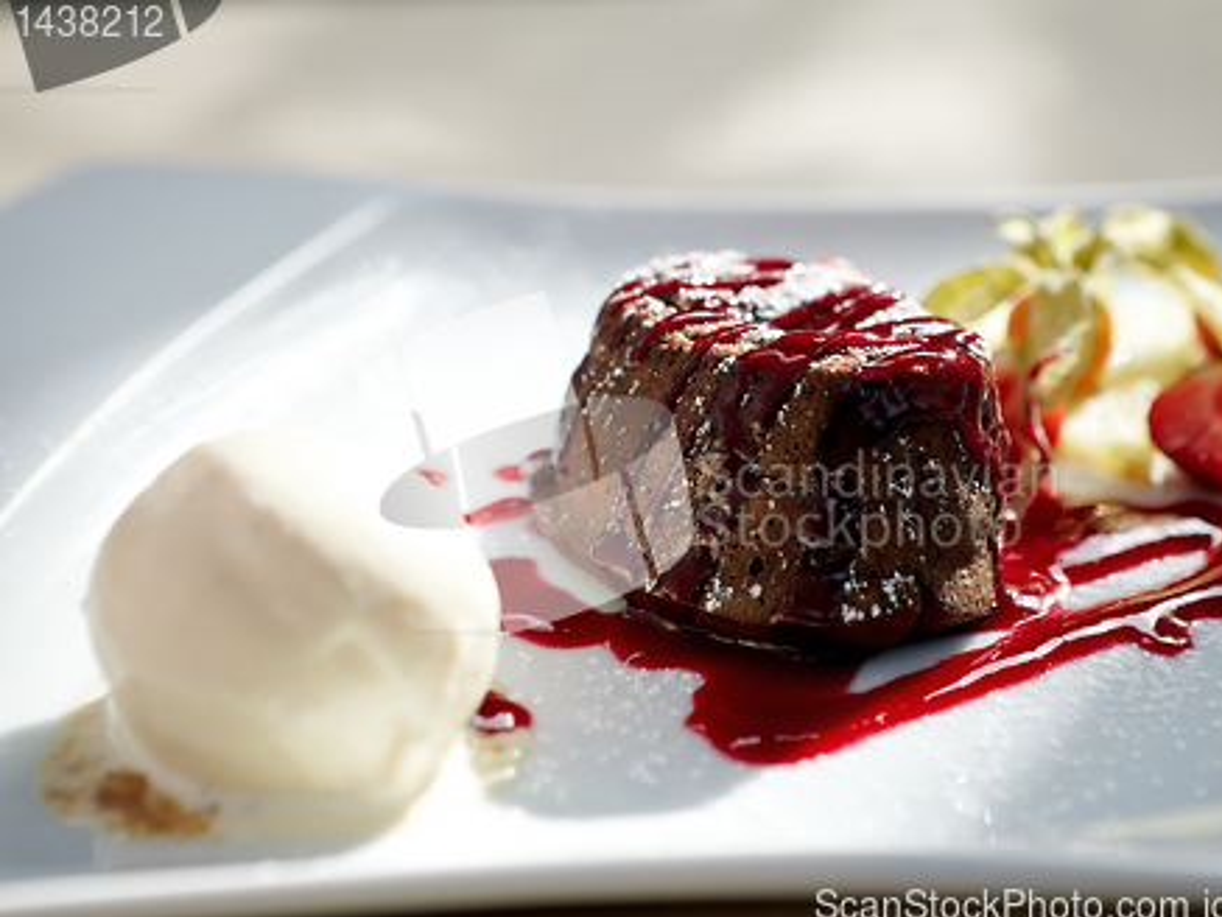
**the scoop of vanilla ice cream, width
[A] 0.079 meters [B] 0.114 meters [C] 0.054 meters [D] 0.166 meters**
[C] 0.054 meters

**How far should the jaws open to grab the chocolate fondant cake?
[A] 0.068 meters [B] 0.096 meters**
[A] 0.068 meters

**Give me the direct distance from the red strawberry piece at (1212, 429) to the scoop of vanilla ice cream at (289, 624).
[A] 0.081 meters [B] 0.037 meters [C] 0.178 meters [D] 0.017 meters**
[C] 0.178 meters

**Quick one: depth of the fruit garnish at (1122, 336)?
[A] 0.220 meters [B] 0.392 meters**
[B] 0.392 meters

